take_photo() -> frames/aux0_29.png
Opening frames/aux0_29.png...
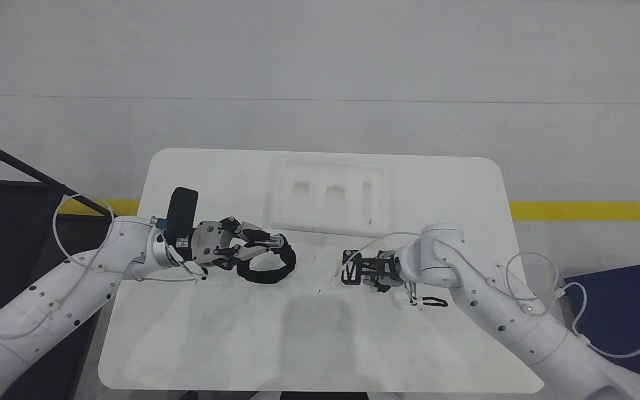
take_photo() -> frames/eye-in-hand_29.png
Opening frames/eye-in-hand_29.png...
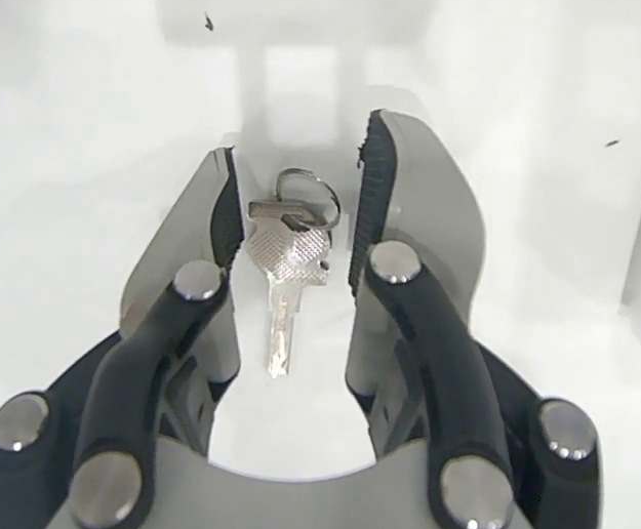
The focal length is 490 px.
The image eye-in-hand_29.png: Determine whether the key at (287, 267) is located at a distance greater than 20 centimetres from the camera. No.
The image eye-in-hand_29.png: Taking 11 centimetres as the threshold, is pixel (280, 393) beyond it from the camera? Yes.
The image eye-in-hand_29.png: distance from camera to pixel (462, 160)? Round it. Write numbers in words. Thirteen centimetres.
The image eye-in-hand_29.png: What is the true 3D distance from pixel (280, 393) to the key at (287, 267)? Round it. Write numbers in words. Six centimetres.
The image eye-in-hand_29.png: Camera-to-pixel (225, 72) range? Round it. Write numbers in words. Twelve centimetres.
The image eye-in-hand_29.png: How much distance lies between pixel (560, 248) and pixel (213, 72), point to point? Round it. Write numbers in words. Twelve centimetres.
